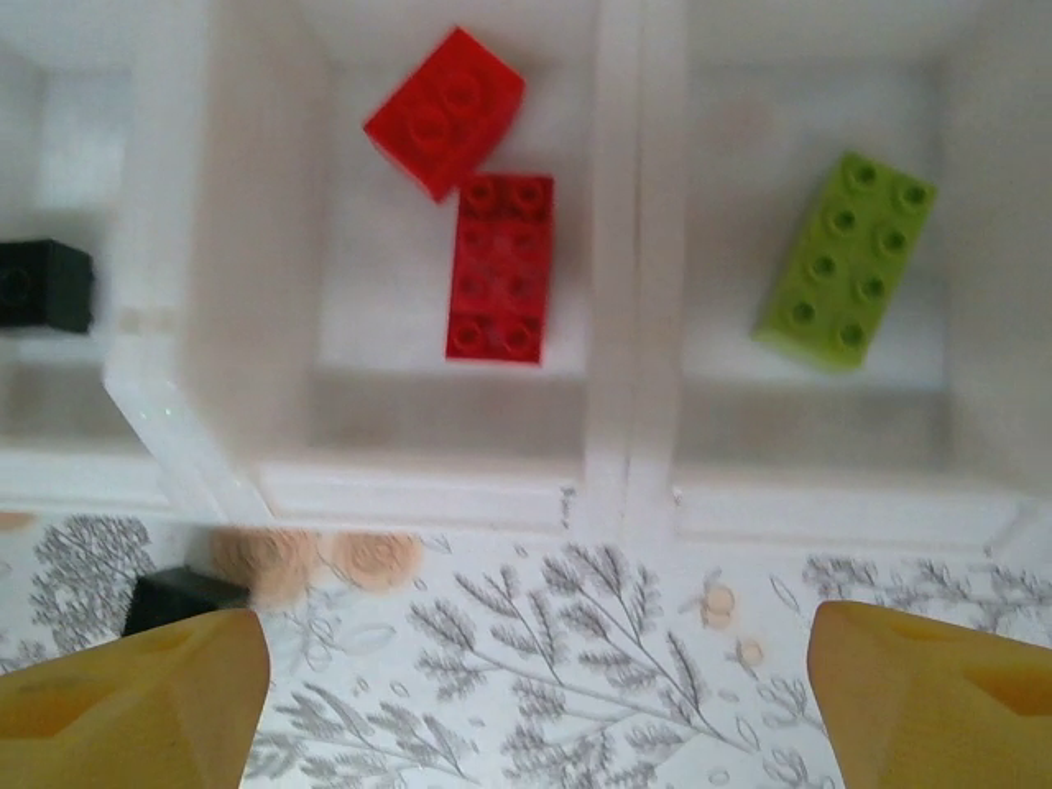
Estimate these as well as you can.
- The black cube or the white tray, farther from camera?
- The black cube.
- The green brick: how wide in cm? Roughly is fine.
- ~3 centimeters.
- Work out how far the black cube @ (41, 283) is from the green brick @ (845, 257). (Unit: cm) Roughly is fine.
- ~27 centimeters.
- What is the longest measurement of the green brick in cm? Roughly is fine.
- ~7 centimeters.
